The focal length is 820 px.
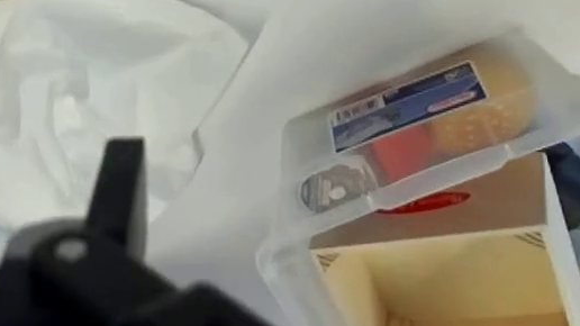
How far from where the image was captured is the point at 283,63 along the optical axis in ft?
1.568

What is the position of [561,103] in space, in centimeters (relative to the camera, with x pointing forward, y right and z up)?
(41.7, 13.1, 3.0)

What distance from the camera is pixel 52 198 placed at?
0.518m

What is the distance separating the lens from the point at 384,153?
0.431 metres

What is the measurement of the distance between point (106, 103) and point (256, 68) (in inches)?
3.60

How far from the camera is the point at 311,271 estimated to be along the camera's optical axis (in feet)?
1.462

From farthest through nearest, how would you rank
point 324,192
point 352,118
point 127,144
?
point 352,118
point 324,192
point 127,144

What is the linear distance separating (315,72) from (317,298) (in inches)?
5.06

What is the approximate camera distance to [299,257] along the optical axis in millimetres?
437

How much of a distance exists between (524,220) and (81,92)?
24.9 cm

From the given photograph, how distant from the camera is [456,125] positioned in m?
0.428

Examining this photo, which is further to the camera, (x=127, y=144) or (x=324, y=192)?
(x=324, y=192)

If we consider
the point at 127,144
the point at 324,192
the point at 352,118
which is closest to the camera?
the point at 127,144

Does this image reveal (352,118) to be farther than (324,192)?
Yes

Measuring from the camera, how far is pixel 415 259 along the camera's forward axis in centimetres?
52.2

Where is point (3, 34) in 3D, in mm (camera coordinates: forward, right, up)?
(440, -158, 71)

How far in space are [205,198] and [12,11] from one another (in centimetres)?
17.5

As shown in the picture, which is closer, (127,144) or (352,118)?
(127,144)

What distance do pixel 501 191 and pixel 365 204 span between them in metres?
0.071

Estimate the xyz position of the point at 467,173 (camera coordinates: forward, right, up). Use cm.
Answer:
(38.6, 7.9, -0.4)

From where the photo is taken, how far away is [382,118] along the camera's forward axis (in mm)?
460

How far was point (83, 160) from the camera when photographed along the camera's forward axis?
503mm

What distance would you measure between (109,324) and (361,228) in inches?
13.21
